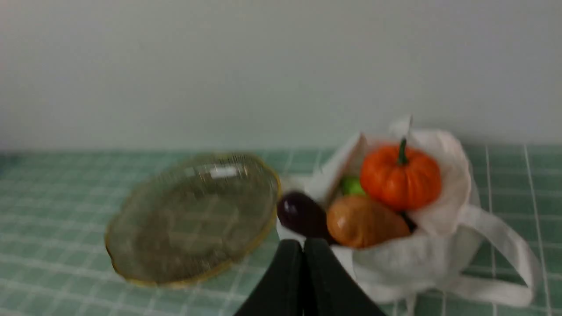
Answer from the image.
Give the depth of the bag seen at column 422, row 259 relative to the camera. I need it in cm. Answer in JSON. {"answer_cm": 35.3}
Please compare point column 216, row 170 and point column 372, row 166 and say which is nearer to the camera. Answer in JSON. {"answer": "point column 372, row 166"}
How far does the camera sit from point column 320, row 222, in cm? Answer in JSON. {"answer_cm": 38.4}
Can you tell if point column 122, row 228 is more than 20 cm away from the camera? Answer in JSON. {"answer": true}
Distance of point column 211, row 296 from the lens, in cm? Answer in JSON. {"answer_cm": 43.8}
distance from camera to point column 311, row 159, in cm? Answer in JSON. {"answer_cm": 57.0}
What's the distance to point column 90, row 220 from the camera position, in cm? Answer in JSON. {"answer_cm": 55.9}
